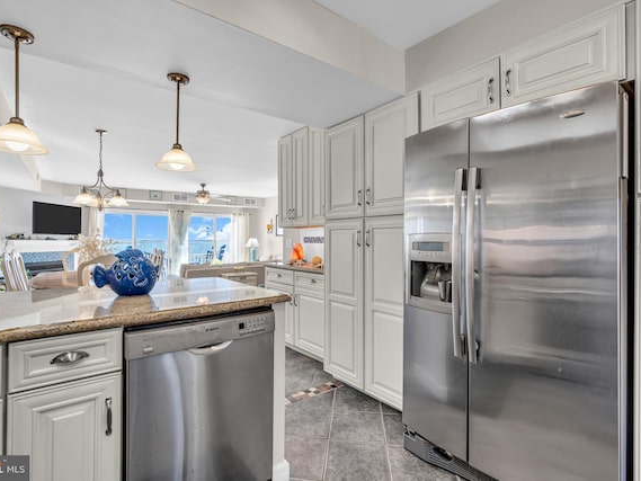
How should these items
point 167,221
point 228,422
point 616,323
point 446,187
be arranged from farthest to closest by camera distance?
point 167,221, point 446,187, point 228,422, point 616,323

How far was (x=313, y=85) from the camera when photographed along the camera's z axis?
80.3 inches

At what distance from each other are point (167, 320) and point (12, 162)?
15.0 ft

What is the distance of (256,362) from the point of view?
1545mm

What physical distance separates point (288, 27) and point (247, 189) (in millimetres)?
6942

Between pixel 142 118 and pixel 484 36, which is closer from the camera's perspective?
pixel 484 36

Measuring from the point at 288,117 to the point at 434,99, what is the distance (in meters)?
1.11

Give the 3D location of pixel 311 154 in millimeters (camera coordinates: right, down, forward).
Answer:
(-100, -914, 3508)

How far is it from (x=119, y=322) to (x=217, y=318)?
0.38 meters

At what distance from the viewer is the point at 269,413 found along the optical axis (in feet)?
5.24

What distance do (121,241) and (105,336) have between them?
8.59 meters

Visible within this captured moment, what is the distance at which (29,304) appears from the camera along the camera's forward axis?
1.38 metres

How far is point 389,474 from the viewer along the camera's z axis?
1.74m

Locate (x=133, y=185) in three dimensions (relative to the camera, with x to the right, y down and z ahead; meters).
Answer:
(-4.24, -1.25, 7.35)

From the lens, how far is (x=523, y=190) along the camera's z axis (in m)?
1.45

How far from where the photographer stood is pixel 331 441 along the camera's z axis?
202 cm

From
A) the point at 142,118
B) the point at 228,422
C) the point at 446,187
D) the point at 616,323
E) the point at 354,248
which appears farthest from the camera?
the point at 142,118

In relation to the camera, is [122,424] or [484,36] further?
[484,36]

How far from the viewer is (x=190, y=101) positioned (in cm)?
297

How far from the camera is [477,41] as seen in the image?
6.04 ft

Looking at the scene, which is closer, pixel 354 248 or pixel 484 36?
pixel 484 36

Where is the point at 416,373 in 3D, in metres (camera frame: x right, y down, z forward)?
(0.54, 0.75, 1.88)

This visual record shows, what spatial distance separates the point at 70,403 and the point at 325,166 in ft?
7.52
